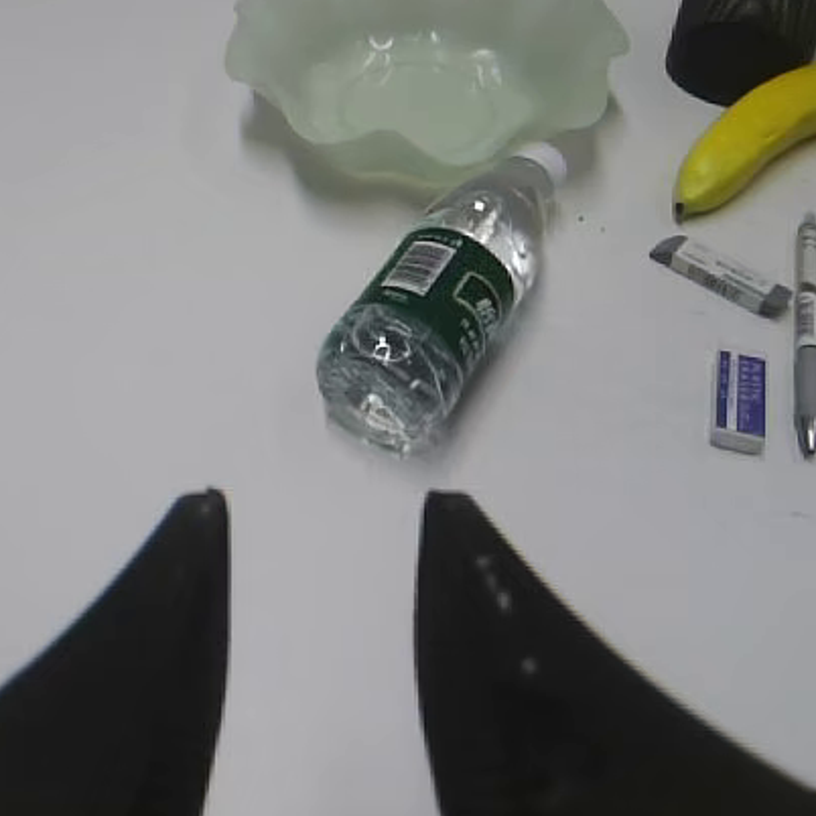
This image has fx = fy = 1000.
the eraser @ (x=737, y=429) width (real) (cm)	2.0
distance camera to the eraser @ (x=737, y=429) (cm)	41.0
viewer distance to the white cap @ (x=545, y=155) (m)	0.483
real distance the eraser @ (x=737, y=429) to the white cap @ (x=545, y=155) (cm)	15.5
